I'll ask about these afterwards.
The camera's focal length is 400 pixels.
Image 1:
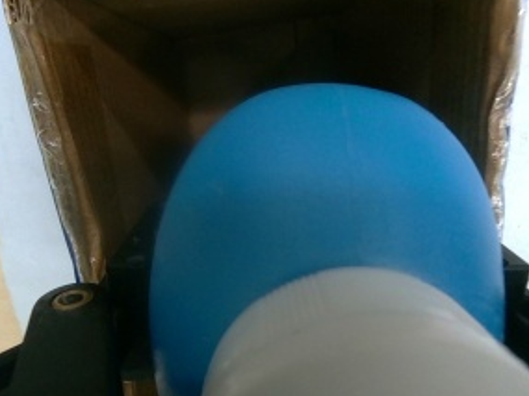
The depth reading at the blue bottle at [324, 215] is 73 mm.
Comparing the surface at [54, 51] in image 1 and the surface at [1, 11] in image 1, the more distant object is the surface at [1, 11] in image 1.
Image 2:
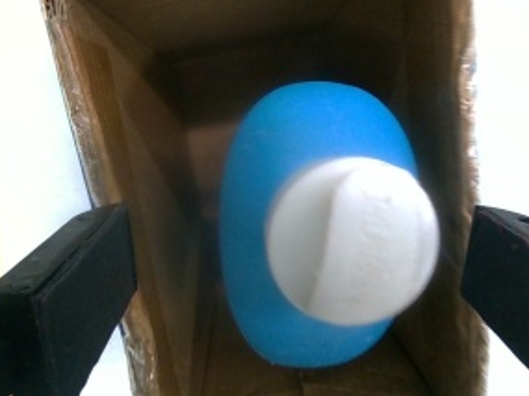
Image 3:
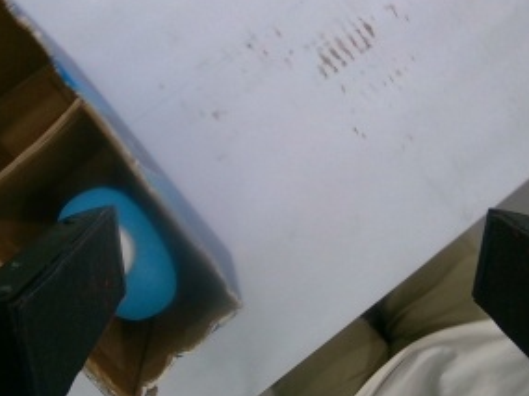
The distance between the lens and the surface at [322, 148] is 412 mm.
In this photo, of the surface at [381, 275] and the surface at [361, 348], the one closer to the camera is the surface at [381, 275].
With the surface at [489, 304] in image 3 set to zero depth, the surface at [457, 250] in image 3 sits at 488 mm.
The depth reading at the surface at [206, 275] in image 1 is 75 mm.
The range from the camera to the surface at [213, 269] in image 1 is 75 mm.
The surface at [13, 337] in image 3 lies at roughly 59 mm from the camera.
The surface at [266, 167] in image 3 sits 403 mm from the camera.
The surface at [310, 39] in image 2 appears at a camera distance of 254 mm.
